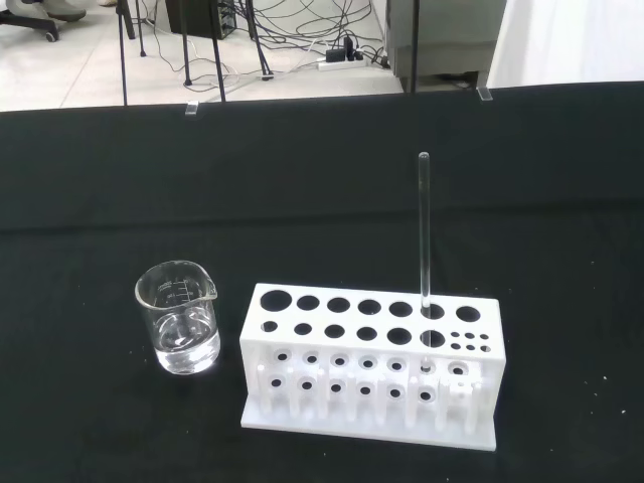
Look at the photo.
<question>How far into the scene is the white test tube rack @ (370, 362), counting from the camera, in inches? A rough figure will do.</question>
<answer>21in</answer>
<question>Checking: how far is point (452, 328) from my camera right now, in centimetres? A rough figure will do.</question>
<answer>54cm</answer>
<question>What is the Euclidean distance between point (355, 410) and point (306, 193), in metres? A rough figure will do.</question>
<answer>0.36m</answer>
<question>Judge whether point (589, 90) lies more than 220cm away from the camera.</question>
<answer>nope</answer>
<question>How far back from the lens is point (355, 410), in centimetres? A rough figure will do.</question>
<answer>56cm</answer>
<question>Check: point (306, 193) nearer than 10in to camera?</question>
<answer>nope</answer>
